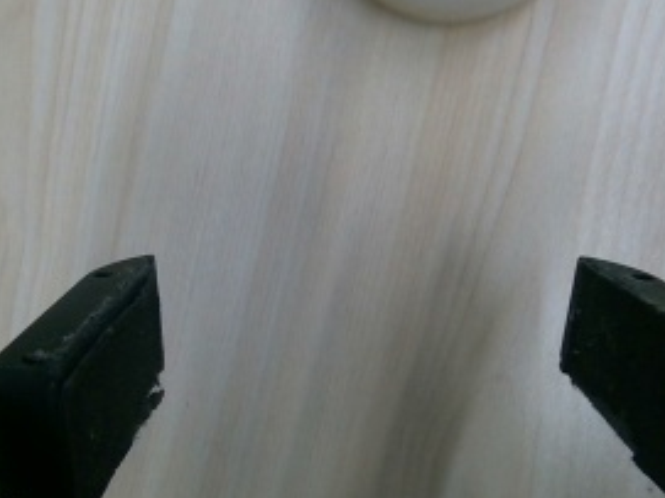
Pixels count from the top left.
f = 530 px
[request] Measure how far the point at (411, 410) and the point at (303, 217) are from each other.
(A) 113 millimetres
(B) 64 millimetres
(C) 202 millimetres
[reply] B
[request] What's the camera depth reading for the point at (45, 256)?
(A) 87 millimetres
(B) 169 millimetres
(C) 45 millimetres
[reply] B
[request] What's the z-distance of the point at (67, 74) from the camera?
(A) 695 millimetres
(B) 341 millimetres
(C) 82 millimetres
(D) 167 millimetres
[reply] D
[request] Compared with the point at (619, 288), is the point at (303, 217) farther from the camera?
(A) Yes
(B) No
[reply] A
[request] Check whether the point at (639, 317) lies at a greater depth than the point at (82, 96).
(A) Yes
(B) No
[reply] B
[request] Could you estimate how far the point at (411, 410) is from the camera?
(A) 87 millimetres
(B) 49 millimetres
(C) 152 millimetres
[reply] C
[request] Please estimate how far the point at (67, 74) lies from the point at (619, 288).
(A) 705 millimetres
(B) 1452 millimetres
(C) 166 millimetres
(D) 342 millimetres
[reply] C
